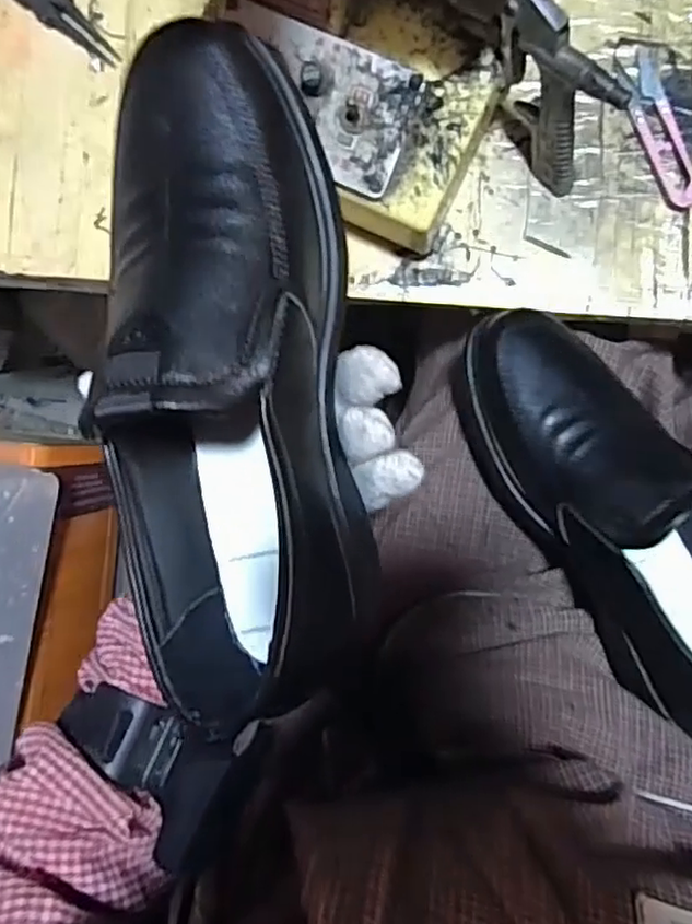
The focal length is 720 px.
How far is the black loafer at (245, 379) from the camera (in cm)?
26.5
